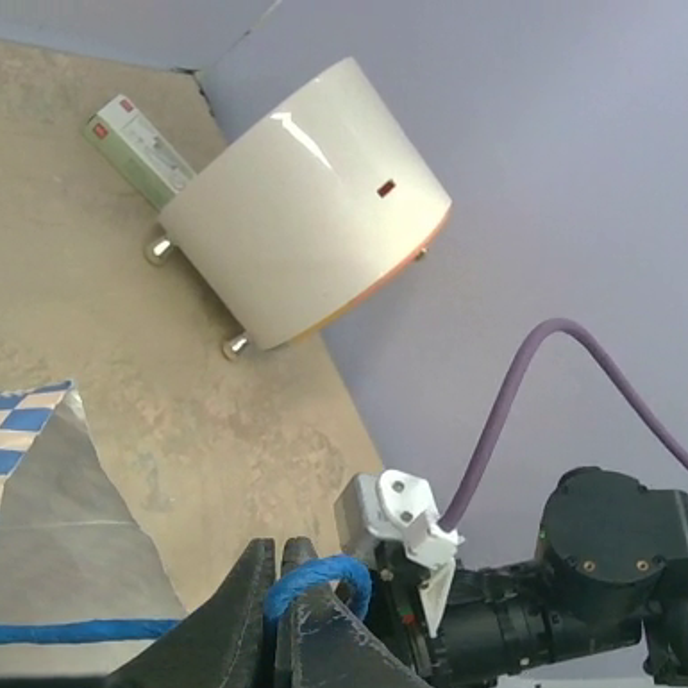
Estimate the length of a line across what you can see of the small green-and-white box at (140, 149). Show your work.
Actual size ≈ 5.9 cm
Edges: (118, 170), (159, 133)
Size in pixels = √((159 − 118)² + (170 − 133)²) = 55 px
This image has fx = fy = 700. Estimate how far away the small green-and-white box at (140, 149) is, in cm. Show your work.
Distance from the camera = focal length × actual size / size in pixels = 700 × 5.9 / 55 = 75.1 cm
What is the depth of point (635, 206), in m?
0.708
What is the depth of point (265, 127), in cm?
56.5
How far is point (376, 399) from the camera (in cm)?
93.1
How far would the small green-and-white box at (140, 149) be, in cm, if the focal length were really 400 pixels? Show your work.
Distance from the camera = focal length × actual size / size in pixels = 400 × 5.9 / 55 = 42.9 cm
